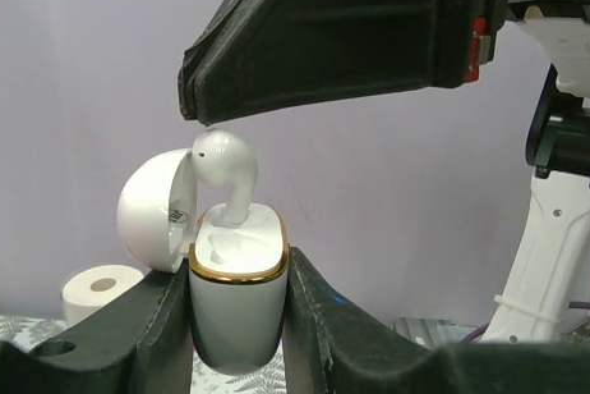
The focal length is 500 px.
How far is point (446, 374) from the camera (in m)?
0.038
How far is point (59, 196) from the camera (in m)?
0.778
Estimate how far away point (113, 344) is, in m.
0.075
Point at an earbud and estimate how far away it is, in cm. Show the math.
Position in the image: (224, 160)
Edge pixels: (206, 132), (250, 206)
Span in pixels = √((250 - 206)² + (206 - 132)²) = 86 px
Physical span ≈ 2.1 cm
Depth = focal length × physical span / span in pixels = 500 × 2.1 / 86 = 12.2 cm
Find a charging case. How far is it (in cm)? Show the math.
Position in the image: (238, 265)
Edge pixels: (153, 158), (278, 343)
Span in pixels = √((278 - 153)² + (343 - 158)²) = 223 px
Physical span ≈ 5.0 cm
Depth = focal length × physical span / span in pixels = 500 × 5.0 / 223 = 11.2 cm
